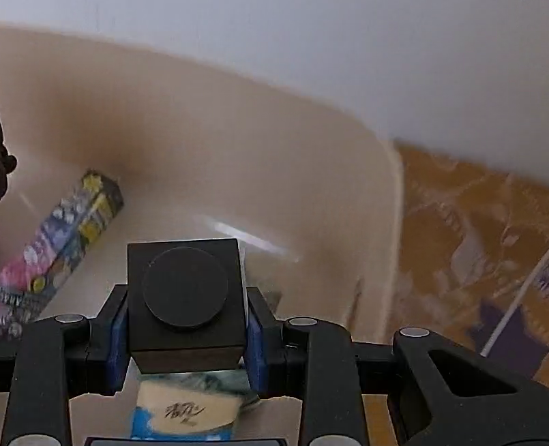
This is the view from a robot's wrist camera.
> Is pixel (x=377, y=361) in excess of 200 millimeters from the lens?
no
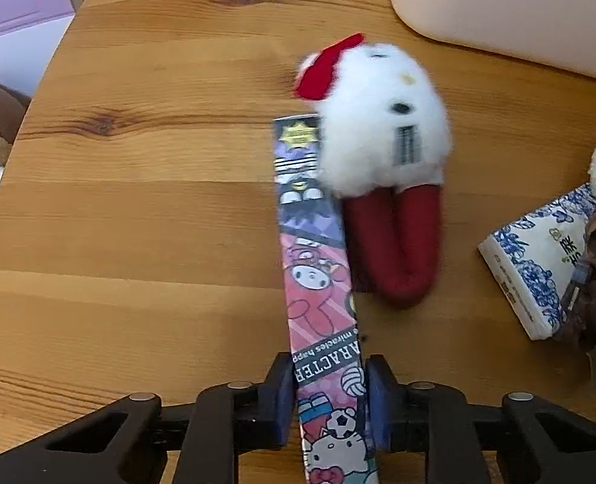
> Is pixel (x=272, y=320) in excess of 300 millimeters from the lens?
no
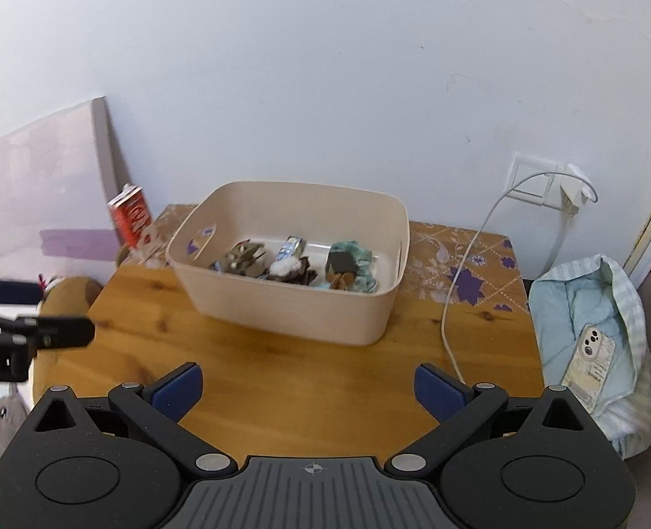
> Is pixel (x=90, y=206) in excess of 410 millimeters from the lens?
yes
